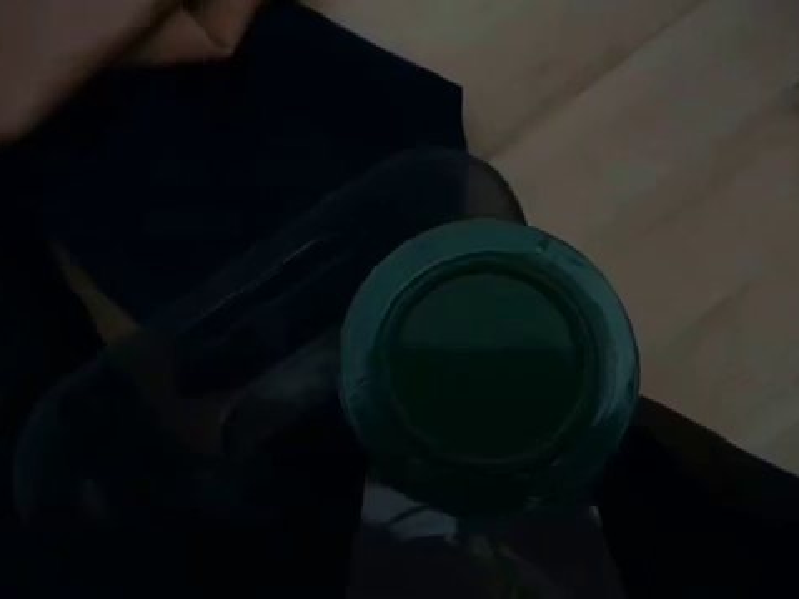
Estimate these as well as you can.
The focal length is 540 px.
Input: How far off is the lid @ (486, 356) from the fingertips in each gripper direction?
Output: right: 0.0cm; up: 2.0cm; back: 2.2cm
